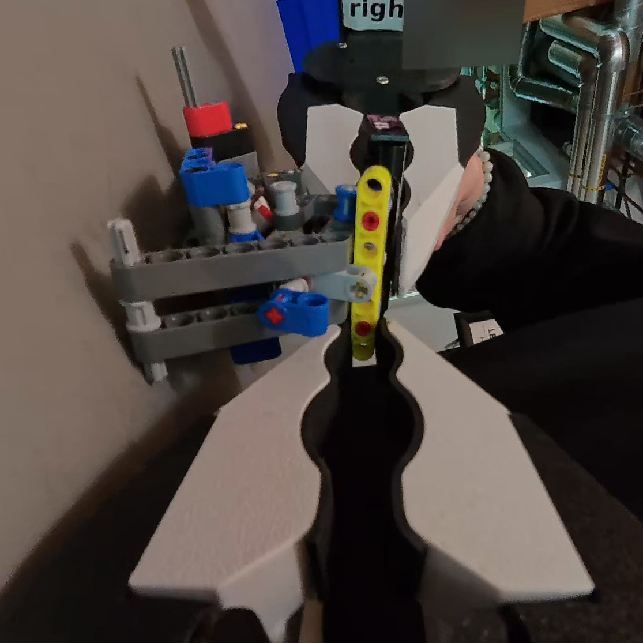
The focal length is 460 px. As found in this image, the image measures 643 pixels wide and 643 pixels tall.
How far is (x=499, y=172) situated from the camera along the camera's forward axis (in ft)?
1.17

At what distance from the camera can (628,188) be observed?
3.92 m

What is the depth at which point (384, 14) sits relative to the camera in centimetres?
24.2

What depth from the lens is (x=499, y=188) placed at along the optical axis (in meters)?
0.35

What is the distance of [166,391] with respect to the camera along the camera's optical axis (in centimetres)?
12.7

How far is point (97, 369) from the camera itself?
4.02 inches

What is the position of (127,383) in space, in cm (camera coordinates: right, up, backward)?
(-4.4, -1.6, -11.1)

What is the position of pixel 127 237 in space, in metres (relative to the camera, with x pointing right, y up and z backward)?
(-0.040, 0.017, -0.105)

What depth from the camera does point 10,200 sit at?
92 mm

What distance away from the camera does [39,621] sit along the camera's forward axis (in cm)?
5.9

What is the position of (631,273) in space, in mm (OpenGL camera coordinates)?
(252, 36, -360)

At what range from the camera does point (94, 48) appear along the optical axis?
0.449 feet
